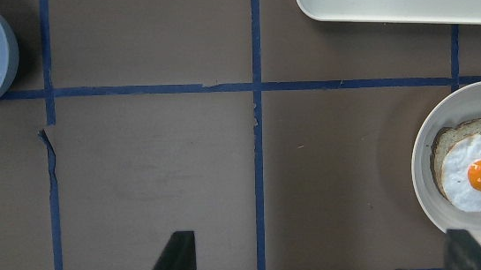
Input: I'd like the distance from the camera to the fried egg seen at <479, 169>.
1: 18.5 inches
2: 38.1 inches
Output: 1
Input: side-to-side offset of the fried egg seen at <479, 169> from fingertips
1: right by 8.2 inches
2: left by 8.2 inches
Output: 1
